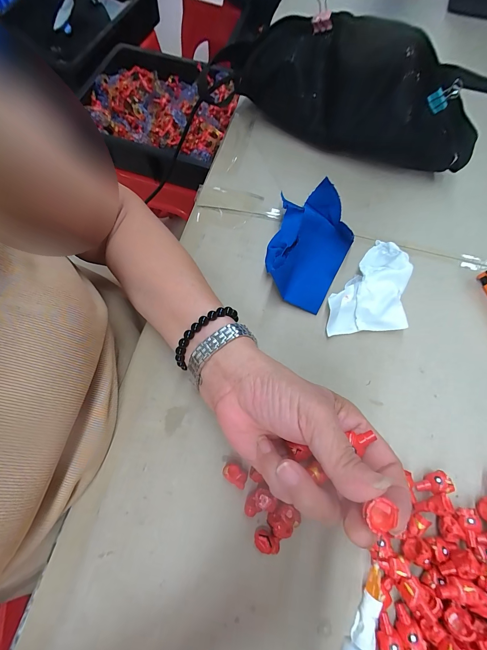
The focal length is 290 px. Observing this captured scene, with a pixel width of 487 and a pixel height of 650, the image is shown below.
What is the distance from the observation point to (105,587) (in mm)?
209

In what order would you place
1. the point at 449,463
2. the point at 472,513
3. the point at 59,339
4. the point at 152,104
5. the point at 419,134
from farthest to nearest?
the point at 152,104 > the point at 419,134 > the point at 449,463 > the point at 472,513 > the point at 59,339

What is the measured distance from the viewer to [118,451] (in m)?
0.247

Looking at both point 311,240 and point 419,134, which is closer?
point 311,240

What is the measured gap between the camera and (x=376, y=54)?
0.295m

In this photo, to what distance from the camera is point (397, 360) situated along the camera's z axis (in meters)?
0.269

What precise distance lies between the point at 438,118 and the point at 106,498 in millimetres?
505

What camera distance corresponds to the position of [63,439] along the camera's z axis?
202 mm

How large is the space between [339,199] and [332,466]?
10.00 inches

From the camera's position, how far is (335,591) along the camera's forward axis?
19.7cm

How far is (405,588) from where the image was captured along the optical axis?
0.658 feet

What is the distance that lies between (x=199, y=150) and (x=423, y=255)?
486mm

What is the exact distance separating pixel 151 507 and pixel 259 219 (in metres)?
0.302

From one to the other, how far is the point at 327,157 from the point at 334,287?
0.194 meters

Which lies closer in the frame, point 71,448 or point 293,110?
point 71,448

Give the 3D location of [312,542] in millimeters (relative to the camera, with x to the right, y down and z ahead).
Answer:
(53, 166, 214)

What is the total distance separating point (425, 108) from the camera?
1.024 ft

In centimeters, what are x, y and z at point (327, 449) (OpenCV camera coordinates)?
(4.7, 7.1, 16.0)

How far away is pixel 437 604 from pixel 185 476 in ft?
0.664

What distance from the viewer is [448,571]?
8.06 inches

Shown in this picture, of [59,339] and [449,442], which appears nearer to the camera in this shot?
[59,339]

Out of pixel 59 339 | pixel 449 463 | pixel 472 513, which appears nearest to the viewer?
pixel 59 339

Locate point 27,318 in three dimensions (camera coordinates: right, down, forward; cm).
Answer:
(-13.8, -0.4, 18.2)
